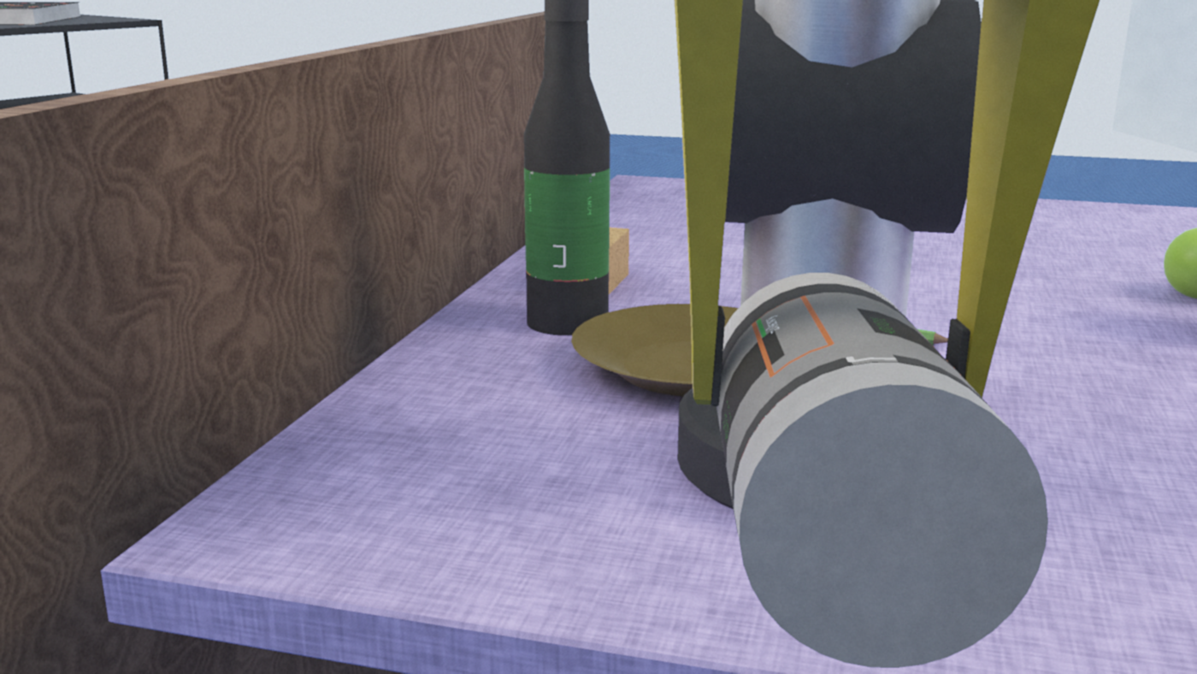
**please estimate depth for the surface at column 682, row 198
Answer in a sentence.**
Its depth is about 124.3 cm.

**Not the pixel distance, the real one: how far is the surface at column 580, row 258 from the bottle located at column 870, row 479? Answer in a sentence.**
My estimate is 59.4 cm.

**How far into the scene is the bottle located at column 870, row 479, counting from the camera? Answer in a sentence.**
The camera is 20.7 cm from the bottle located at column 870, row 479.

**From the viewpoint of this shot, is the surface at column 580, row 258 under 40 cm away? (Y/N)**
N.

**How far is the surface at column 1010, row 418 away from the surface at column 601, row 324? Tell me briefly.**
Estimated: 26.8 cm.

